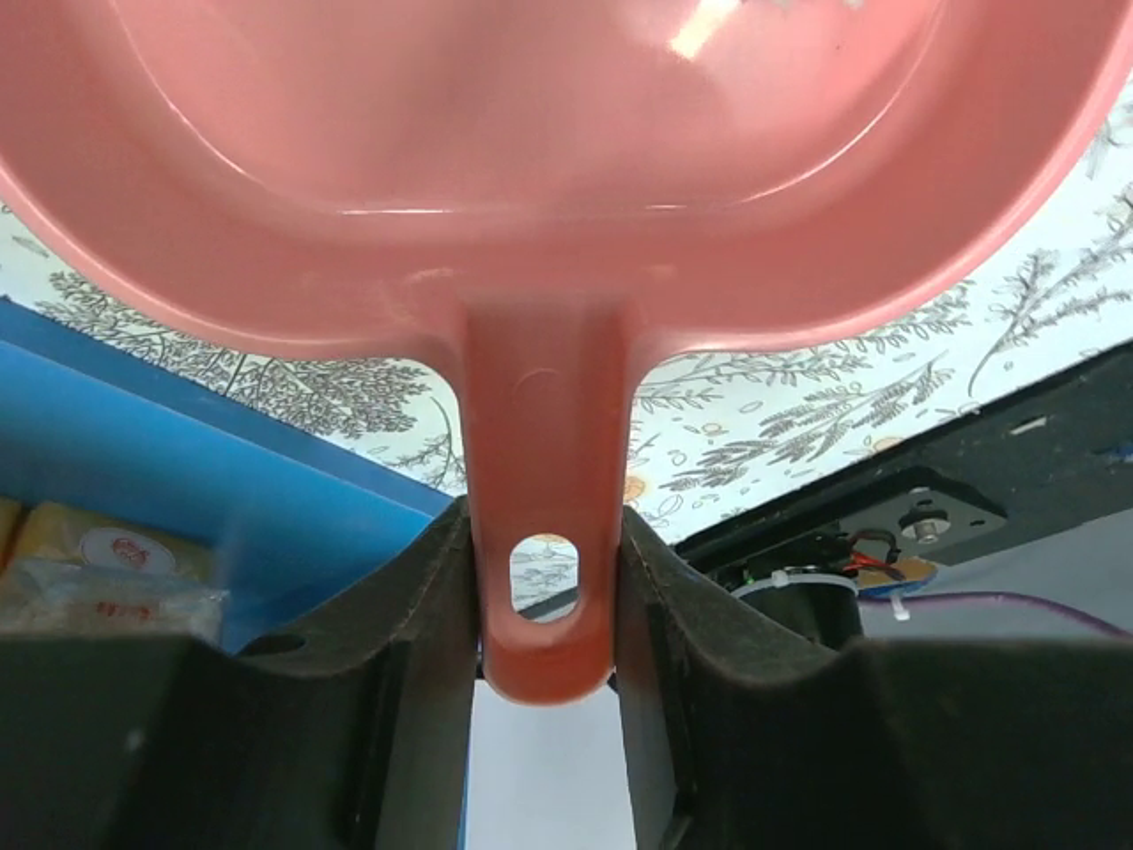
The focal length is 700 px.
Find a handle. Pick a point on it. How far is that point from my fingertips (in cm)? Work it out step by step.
Where the fingertips would meet: at (546, 515), depth ≈ 14.9 cm
Handle: at (544, 388), depth ≈ 11.0 cm
Ahead = object depth - fingertip depth = 11.0 - 14.9 = -3.9 cm
Right of the fingertips ≈ 0.0 cm
Down from the fingertips ≈ -2.5 cm
Distance = sqrt(ahead^2 + right^2 + down^2) = sqrt((-3.9)^2 + 0.0^2 + (-2.5)^2) = 4.6 cm
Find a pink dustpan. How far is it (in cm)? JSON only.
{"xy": [537, 199], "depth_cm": 12.1}
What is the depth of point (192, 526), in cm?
28.0
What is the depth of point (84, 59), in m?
0.10
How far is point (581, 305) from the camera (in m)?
0.11
